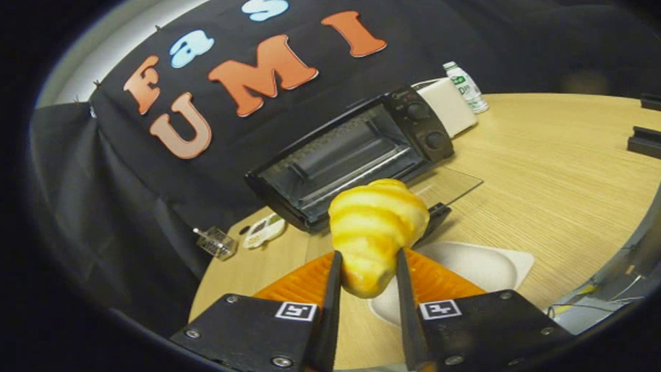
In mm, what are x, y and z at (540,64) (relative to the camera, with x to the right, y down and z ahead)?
(780, -528, 507)

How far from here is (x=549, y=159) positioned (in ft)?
0.765

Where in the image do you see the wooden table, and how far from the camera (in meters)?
[552,176], 0.209 meters

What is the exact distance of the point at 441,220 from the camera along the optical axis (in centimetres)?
27.3

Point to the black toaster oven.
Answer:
(353,157)

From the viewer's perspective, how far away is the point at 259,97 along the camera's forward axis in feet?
2.969

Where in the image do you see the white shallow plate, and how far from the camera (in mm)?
(487, 263), 187 mm

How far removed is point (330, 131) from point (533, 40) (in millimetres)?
881

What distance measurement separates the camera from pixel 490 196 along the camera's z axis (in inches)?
10.71

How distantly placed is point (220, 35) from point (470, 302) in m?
1.208

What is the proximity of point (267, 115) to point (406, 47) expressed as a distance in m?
0.695

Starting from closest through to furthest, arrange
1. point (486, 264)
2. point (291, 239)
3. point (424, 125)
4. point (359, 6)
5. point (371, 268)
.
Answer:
point (371, 268) < point (486, 264) < point (424, 125) < point (291, 239) < point (359, 6)

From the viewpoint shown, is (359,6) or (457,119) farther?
(359,6)

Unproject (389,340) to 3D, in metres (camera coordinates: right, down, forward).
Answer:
(0.049, 0.179, 0.183)

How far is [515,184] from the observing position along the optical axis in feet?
0.834

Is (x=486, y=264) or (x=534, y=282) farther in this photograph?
(x=486, y=264)

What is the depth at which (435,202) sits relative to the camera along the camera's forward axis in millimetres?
349

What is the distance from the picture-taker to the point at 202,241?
680 mm

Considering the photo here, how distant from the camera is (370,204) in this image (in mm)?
161

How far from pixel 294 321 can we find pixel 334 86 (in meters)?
0.980
